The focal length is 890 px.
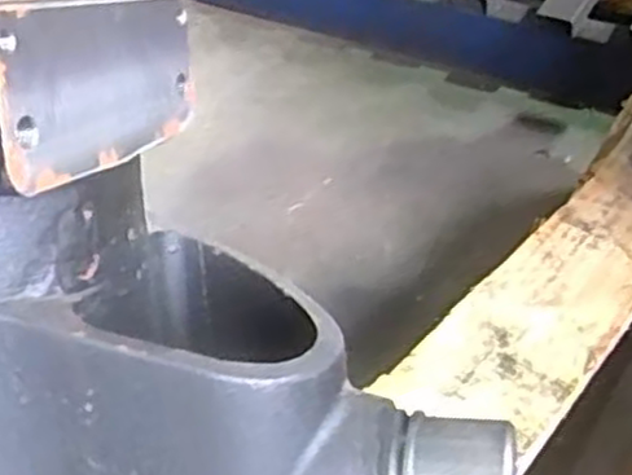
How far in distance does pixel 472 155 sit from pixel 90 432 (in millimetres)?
852

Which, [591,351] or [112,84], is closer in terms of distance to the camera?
[112,84]

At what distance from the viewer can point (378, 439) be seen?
0.378m

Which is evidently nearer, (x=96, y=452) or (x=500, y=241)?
(x=96, y=452)

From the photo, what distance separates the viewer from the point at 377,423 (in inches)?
15.05

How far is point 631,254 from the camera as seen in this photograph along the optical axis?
31.80 inches

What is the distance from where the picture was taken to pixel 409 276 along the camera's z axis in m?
0.988

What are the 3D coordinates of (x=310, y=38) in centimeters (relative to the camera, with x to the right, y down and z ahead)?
(-0.8, -31.3, 137.8)

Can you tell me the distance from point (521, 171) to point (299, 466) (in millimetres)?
797

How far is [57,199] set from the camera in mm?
362

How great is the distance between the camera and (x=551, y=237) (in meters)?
0.840

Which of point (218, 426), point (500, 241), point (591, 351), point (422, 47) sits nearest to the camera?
point (218, 426)

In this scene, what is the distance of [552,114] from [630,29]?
153 mm

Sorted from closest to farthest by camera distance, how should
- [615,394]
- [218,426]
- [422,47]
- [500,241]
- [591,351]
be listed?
[218,426]
[591,351]
[615,394]
[500,241]
[422,47]

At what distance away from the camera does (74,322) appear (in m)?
0.355

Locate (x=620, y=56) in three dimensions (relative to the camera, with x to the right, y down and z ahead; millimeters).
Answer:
(396, -235, 1113)

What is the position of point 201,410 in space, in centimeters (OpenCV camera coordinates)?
(-4.3, 6.6, 35.5)

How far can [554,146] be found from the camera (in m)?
1.123

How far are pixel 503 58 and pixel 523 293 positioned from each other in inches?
22.01

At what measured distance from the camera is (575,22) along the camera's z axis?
3.851 feet

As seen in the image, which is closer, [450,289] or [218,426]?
[218,426]

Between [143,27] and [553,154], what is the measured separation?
2.651 feet

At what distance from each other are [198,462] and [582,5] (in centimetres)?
102.6
